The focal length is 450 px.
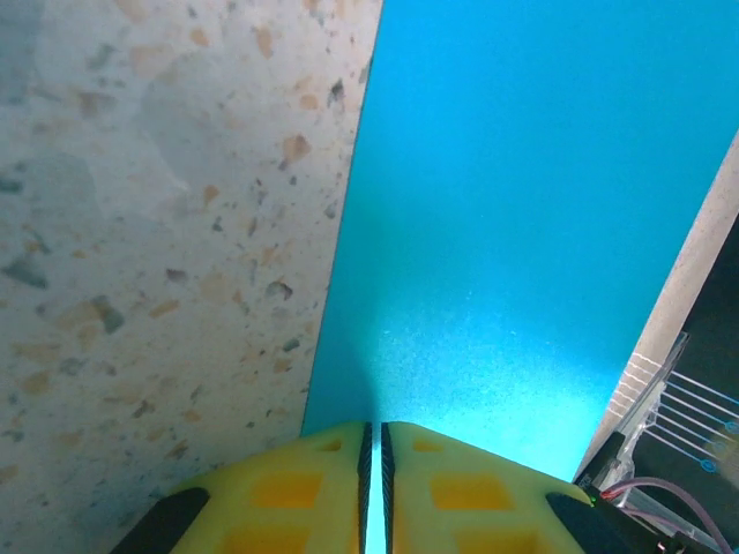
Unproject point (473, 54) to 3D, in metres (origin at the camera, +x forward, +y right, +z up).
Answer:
(0.067, 0.016, 0.033)

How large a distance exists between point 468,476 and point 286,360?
33 millimetres

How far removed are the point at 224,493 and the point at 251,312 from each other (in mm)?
25

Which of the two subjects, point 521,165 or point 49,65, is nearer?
point 49,65

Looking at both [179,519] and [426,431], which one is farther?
[426,431]

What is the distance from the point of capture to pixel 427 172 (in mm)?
72

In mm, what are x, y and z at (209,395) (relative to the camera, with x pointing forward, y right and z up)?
(62, -22, -16)

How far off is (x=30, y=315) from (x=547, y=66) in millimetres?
83

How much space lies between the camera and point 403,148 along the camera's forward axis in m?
0.067

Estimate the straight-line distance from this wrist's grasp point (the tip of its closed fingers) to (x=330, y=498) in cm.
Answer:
3.3

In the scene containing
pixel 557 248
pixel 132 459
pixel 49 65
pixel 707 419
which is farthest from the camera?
pixel 707 419

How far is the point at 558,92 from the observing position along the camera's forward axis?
0.082m

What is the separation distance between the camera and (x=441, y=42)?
63 mm

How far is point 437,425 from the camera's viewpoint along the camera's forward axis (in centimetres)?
10.5

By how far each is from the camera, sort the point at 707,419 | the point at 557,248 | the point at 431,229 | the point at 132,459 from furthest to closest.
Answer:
the point at 707,419, the point at 557,248, the point at 431,229, the point at 132,459

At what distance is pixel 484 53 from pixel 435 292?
4.2 centimetres

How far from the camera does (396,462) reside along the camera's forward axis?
0.232 ft

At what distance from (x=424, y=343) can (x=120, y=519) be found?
5.8cm

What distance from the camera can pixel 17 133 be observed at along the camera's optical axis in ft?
0.119

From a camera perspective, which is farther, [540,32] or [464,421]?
[464,421]

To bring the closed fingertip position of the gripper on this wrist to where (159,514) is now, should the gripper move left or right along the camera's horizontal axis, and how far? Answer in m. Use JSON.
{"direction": "left", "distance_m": 0.028}

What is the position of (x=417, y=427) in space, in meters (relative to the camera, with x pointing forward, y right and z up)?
(0.084, 0.009, -0.028)

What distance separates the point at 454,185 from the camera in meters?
0.077

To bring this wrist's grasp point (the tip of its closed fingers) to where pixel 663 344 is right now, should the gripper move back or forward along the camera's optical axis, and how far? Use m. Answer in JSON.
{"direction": "forward", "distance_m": 0.336}

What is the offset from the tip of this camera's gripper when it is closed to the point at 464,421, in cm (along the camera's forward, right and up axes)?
(1.7, 2.2, -0.1)

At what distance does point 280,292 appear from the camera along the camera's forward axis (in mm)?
63
